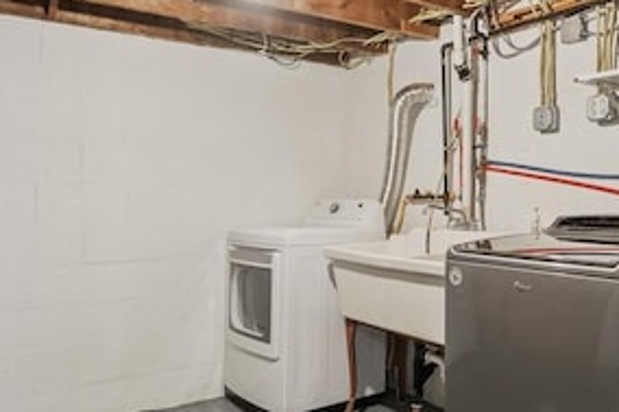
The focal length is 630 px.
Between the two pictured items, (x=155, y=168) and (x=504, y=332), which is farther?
(x=155, y=168)

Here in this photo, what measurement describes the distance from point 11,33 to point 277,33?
1288 mm

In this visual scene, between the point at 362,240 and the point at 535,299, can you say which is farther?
the point at 362,240

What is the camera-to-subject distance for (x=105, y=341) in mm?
3455

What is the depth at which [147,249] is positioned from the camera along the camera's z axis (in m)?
3.58

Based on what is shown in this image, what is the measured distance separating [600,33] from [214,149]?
2207 mm

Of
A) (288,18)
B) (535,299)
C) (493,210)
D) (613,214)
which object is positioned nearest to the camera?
(535,299)

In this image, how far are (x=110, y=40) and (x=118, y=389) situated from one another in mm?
1837

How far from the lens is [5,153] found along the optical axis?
3.24 m

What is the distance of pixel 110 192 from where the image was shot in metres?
3.48

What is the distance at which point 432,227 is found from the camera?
11.0 ft

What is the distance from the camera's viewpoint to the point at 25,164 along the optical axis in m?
3.27

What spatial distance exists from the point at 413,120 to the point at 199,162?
4.10 feet

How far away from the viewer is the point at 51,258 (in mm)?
3339

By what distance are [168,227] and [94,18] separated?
1.16 meters

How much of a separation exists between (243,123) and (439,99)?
3.96 feet

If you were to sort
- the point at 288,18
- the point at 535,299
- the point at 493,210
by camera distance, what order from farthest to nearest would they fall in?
the point at 288,18 > the point at 493,210 > the point at 535,299

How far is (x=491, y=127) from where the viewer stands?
3036 mm

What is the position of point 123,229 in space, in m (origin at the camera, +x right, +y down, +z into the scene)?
(-0.96, 0.13, 3.51)

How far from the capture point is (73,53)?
3384 mm

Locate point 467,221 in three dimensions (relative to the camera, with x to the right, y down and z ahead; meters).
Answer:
(0.81, 0.08, 3.07)

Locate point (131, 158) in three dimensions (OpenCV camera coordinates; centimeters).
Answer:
(-92, -25, 354)
